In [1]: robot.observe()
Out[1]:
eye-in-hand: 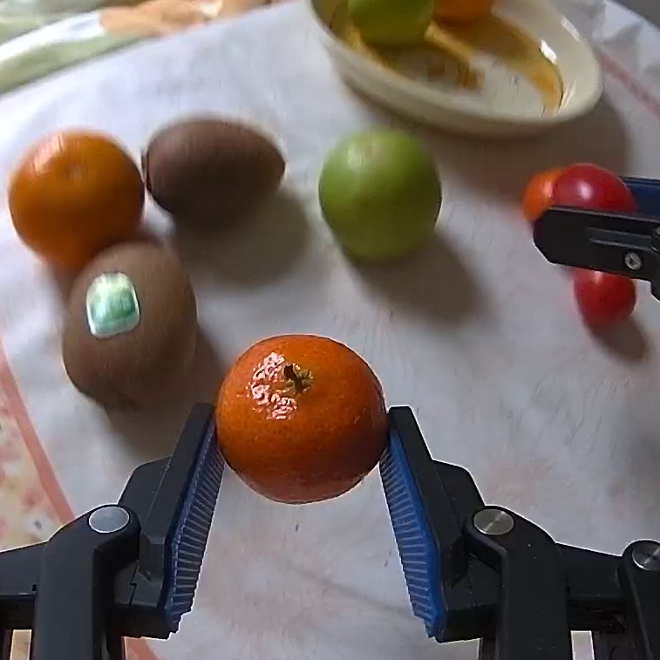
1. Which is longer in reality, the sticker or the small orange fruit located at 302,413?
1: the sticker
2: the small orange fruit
2: the small orange fruit
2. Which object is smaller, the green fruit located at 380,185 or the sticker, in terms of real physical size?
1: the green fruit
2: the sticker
2: the sticker
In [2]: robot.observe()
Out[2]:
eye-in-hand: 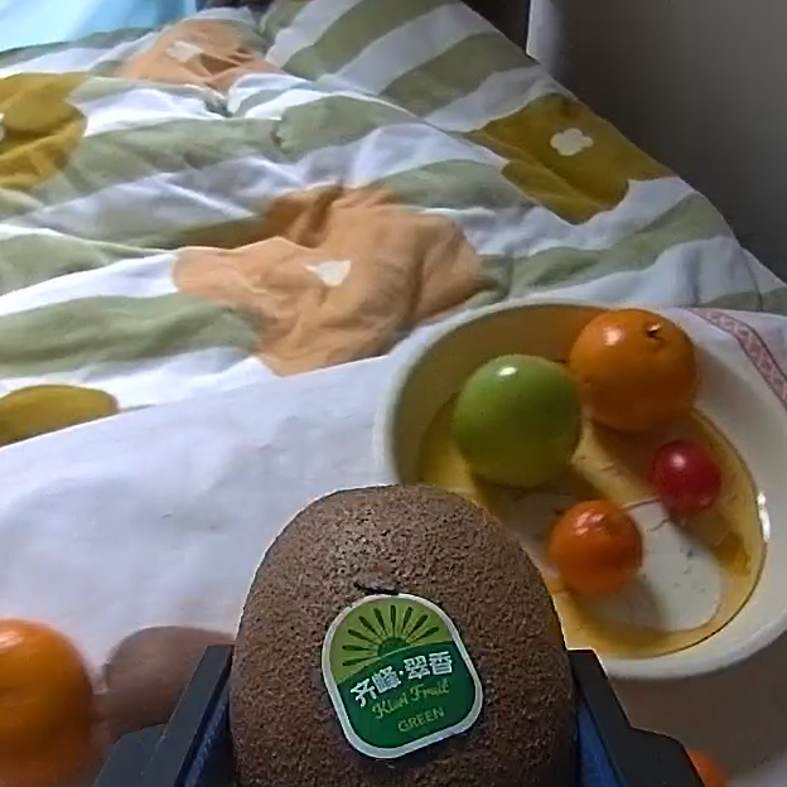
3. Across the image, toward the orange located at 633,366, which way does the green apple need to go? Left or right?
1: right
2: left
1: right
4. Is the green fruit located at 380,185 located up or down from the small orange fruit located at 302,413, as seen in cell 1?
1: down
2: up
2: up
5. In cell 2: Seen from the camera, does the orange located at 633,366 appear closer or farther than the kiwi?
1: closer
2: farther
2: farther
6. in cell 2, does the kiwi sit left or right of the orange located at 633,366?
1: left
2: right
1: left
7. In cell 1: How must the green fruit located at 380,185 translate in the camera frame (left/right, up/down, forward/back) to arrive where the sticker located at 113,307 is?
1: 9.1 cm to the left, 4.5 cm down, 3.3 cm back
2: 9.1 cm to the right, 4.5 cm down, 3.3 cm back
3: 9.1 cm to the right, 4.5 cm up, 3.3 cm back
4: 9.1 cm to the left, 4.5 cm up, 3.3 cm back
1: 9.1 cm to the left, 4.5 cm down, 3.3 cm back
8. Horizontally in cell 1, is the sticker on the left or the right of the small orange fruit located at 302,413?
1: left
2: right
1: left
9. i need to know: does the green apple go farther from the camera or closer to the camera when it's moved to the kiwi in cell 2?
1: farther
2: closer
2: closer
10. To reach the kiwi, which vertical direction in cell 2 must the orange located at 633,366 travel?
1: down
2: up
1: down
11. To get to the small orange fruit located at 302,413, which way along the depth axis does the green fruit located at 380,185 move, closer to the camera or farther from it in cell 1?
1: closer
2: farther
1: closer
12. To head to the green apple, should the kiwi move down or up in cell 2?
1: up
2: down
1: up
